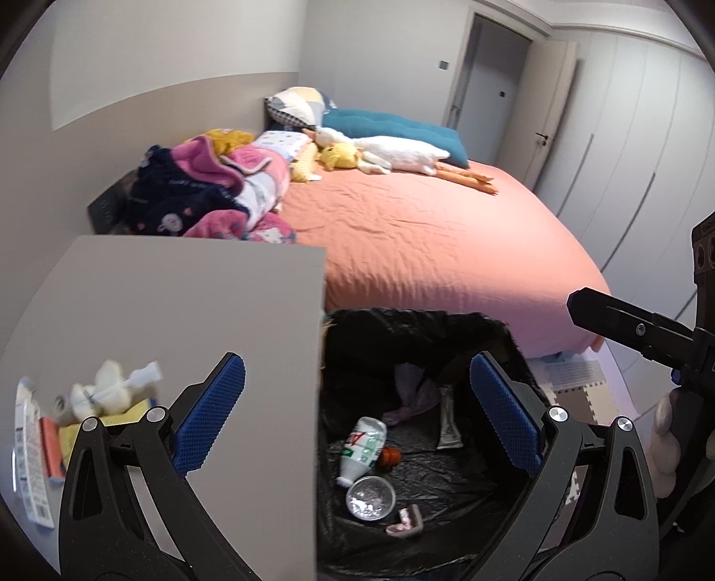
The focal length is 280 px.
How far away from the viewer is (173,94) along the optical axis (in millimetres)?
495

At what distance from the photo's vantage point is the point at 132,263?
0.29 meters

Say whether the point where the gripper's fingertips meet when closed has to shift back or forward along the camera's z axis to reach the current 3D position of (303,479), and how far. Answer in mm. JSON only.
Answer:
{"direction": "forward", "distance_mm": 39}

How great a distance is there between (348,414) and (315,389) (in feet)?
0.92

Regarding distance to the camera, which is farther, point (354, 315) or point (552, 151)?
point (552, 151)

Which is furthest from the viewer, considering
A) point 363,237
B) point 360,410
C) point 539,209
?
point 539,209

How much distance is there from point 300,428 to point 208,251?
26.1 centimetres

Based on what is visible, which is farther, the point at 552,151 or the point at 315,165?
the point at 552,151

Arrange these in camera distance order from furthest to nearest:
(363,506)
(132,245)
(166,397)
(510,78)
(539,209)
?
(510,78) → (539,209) → (363,506) → (132,245) → (166,397)

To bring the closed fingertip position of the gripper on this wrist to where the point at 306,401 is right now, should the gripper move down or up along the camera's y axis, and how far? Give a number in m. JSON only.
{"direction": "down", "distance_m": 0.065}

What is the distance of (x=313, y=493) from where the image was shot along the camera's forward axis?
0.16 m

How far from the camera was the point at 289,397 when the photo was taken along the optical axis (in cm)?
21.9

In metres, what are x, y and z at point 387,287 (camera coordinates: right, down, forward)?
(0.087, 0.006, 0.815)

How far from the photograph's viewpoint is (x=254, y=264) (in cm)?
33.1

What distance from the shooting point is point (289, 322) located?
27.8 centimetres

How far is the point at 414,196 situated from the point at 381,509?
1191 millimetres

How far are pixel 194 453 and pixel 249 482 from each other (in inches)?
5.66

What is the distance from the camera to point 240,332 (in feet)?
0.84

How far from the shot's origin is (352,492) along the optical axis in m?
0.36

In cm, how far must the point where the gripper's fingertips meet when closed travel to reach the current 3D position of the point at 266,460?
13.2

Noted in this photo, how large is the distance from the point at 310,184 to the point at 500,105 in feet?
12.40

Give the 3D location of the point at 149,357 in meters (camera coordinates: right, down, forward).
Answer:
(-0.210, 0.072, 0.211)

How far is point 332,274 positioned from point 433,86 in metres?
2.55

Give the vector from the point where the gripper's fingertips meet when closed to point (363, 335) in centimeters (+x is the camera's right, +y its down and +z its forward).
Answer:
(1.0, 4.6, 31.0)

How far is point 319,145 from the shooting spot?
1.45 metres

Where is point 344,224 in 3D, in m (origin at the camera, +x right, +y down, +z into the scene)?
(-0.047, -0.213, 0.946)

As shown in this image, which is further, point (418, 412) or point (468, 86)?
point (468, 86)
